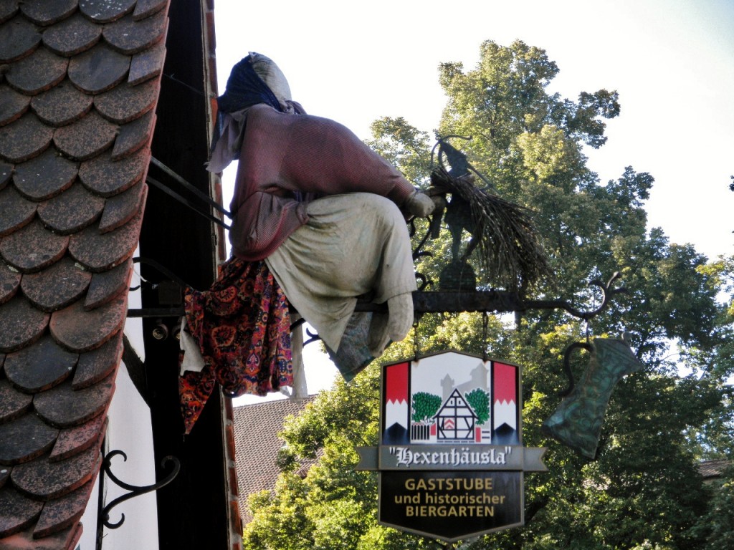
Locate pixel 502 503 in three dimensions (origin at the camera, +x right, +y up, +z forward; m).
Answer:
(0.52, -0.88, 4.18)

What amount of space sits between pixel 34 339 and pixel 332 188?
1512mm

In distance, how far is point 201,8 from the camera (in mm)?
4582

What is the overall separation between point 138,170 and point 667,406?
749 inches

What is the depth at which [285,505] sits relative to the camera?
19531 mm

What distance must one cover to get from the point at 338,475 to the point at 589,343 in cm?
1485

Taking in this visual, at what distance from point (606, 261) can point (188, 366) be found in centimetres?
1925

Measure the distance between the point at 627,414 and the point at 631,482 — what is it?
122 cm

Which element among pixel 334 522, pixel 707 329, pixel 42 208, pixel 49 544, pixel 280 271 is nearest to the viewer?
pixel 49 544

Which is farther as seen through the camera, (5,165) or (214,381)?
(214,381)

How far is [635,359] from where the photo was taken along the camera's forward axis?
4098 mm

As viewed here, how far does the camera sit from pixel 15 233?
2.39m

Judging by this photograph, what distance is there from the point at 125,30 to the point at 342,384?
17.0 m

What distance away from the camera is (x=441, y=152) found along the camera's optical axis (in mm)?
4117

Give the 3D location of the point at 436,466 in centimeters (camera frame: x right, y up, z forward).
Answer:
(26, -73, 414)

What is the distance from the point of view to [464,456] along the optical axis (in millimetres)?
4152

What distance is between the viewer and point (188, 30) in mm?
4633

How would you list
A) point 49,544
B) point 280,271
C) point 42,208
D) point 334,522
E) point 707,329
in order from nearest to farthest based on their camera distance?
point 49,544, point 42,208, point 280,271, point 334,522, point 707,329

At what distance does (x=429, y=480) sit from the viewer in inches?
164

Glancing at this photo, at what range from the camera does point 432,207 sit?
12.3 feet

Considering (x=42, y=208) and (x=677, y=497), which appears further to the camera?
(x=677, y=497)

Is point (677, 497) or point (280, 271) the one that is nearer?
point (280, 271)

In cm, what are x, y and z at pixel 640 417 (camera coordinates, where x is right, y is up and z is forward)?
(502, -263, 2006)
